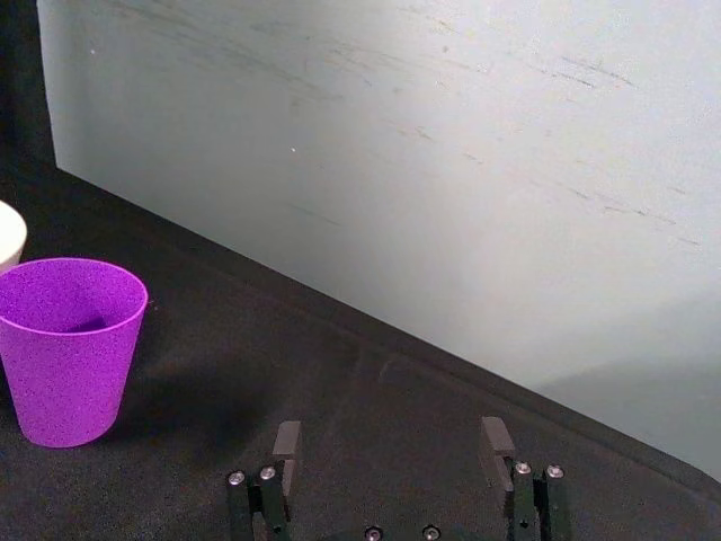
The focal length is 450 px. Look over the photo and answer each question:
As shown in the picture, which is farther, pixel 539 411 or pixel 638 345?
pixel 638 345

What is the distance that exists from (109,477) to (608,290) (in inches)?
25.42

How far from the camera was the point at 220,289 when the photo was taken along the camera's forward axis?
397 millimetres

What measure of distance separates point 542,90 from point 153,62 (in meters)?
0.620

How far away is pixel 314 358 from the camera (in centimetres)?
36.0

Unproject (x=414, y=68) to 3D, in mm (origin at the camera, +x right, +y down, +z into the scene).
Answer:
(76, -284, 618)

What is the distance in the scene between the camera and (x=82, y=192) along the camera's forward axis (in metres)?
0.463

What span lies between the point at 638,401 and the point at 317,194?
0.606 meters

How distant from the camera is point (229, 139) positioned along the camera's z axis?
2.456ft

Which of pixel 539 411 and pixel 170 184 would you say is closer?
pixel 539 411

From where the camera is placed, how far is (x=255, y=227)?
2.611ft

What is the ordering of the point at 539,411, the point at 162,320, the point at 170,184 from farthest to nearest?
the point at 170,184
the point at 539,411
the point at 162,320

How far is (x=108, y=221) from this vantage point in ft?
1.415

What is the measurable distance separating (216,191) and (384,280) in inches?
13.40

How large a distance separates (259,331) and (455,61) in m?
0.459

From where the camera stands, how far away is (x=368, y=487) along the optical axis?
282 mm

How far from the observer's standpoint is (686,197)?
56.8cm

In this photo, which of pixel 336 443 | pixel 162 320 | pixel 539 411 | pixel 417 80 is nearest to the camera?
pixel 336 443

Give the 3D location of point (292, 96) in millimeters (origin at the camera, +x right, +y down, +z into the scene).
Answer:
(-105, -272, 687)

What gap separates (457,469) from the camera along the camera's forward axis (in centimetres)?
31.4

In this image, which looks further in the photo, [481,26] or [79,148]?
[79,148]

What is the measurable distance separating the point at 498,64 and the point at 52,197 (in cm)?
54.8

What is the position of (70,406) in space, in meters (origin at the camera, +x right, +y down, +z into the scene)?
(-0.136, 0.064, 0.207)
